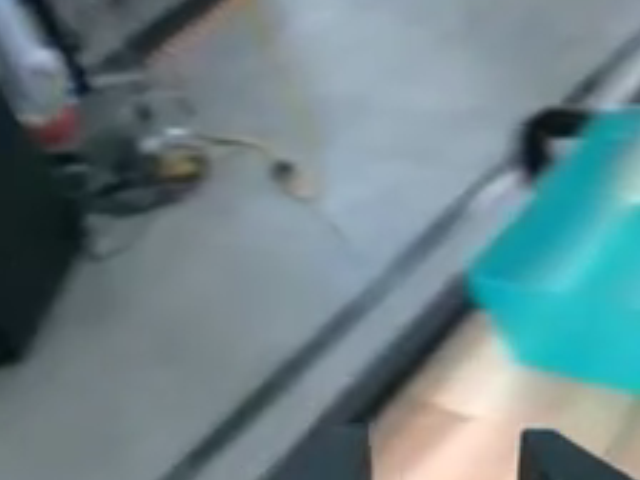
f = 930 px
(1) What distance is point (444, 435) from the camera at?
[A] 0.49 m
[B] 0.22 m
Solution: [A]
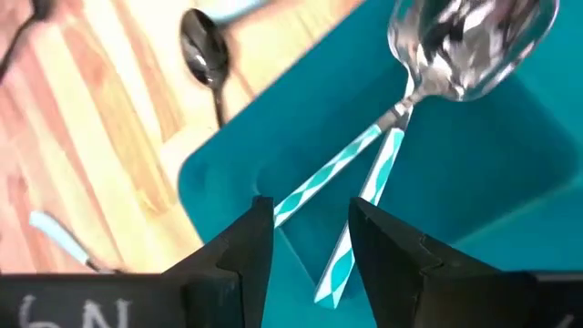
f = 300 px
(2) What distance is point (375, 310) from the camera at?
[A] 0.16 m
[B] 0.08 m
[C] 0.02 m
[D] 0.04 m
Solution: [B]
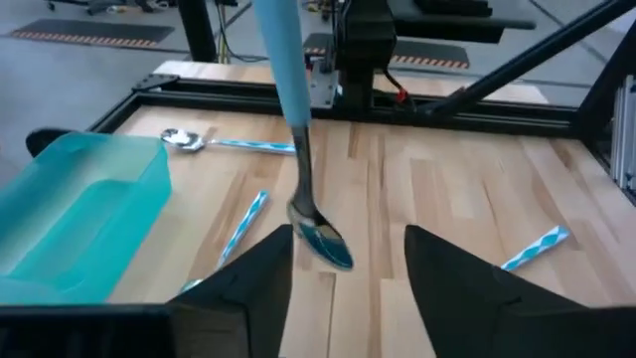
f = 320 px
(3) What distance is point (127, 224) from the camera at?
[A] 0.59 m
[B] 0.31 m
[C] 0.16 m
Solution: [B]
